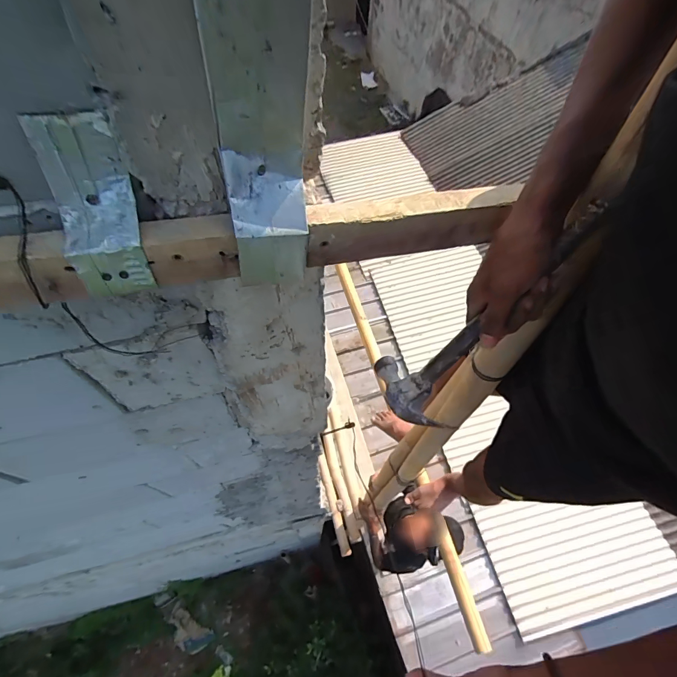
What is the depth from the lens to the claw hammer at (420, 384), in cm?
38.0
